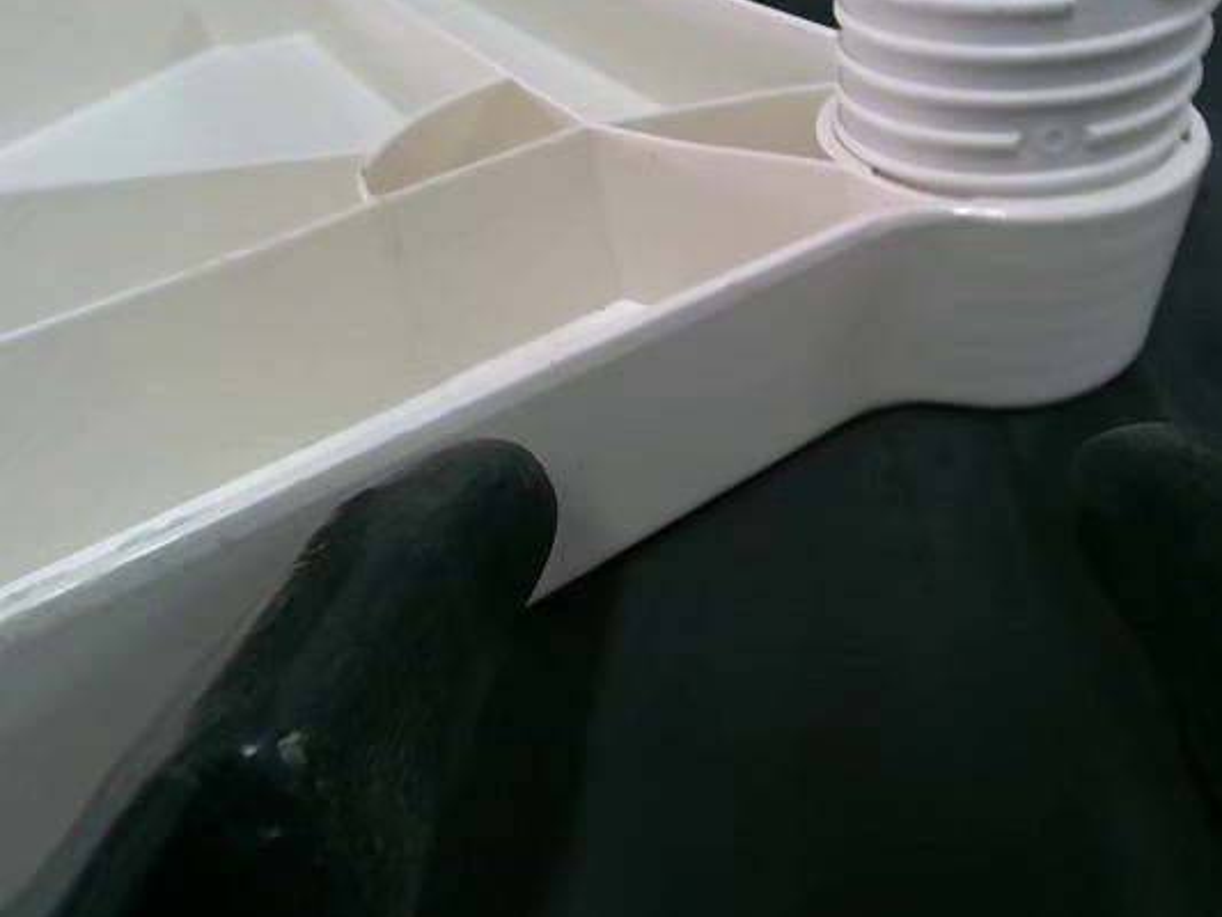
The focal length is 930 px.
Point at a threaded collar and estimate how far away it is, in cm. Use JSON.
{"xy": [1021, 30], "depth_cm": 10.6}
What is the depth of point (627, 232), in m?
0.153
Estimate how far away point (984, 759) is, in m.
0.098
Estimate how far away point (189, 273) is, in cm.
12.3
